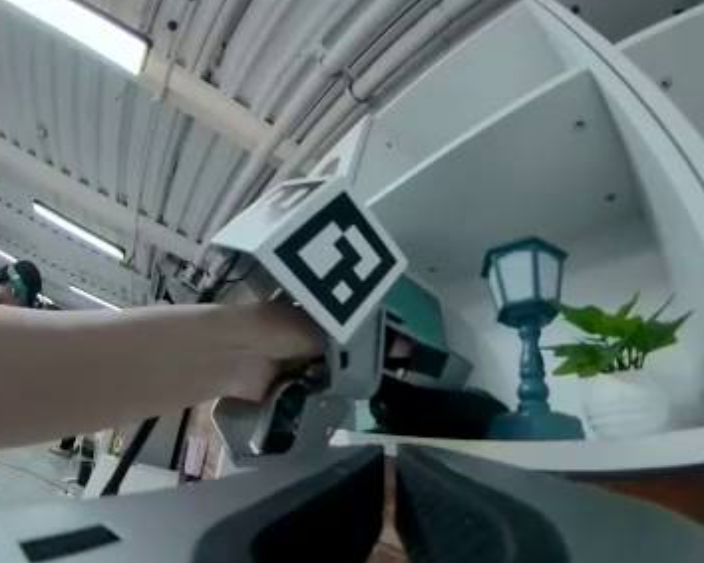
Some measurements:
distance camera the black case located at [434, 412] about 218 mm
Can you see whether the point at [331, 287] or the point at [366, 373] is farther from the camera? the point at [366, 373]
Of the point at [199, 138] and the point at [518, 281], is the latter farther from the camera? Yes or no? no
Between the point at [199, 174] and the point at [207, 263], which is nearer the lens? the point at [199, 174]
